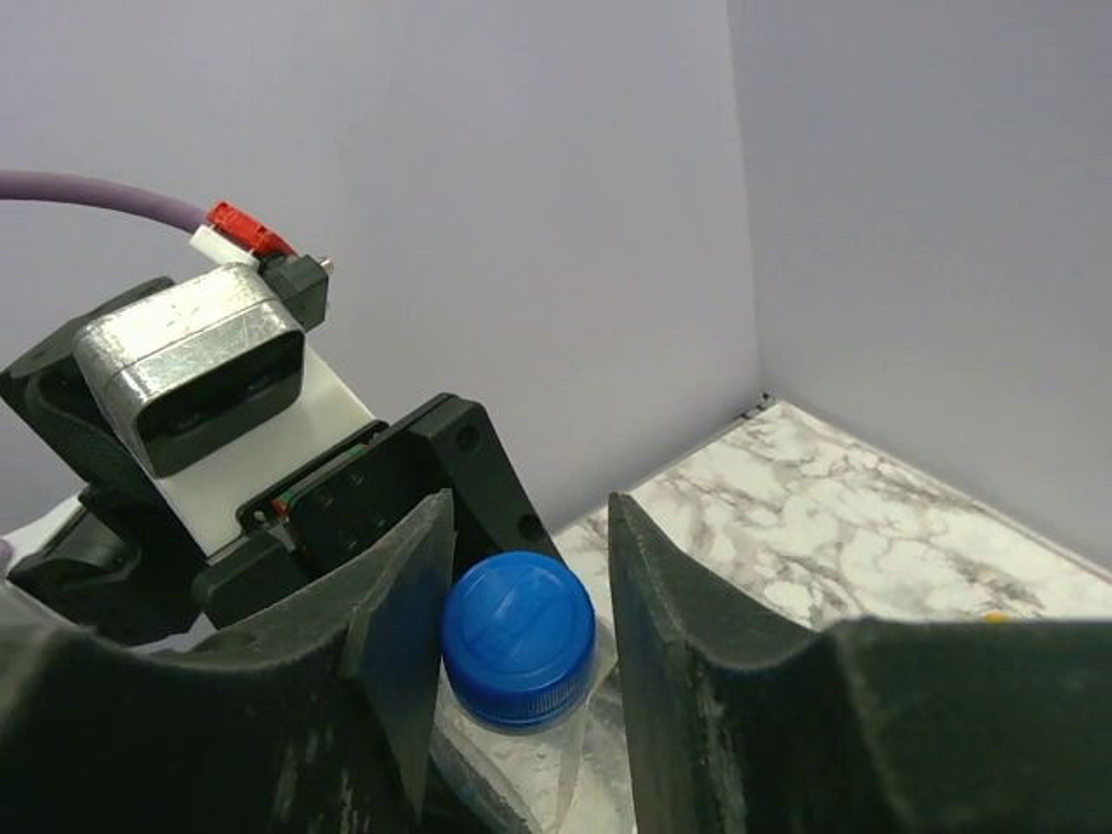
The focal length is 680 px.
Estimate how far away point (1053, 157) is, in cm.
56.7
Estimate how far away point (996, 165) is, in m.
0.610
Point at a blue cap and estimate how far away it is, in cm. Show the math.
Location: (518, 612)
Edge pixels: (518, 551), (518, 728)
Span in the image = 728 - 551 = 177 px
True span: about 3.1 cm
Depth = focal length * true span / span in the image = 680 * 3.1 / 177 = 11.9 cm
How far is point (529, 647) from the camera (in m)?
0.121
